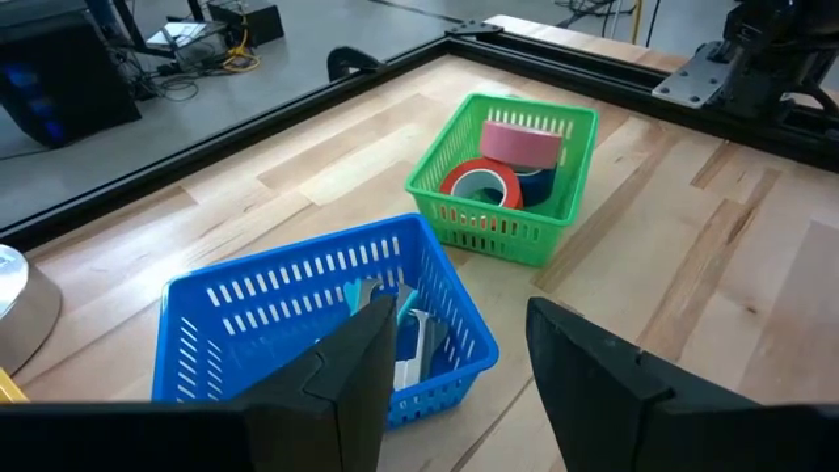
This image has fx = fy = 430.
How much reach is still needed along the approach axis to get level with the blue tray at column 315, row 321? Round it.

0.14 m.

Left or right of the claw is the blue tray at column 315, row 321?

Left.

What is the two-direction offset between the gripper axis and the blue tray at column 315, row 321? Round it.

Left: 0.08 m and down: 0.09 m.

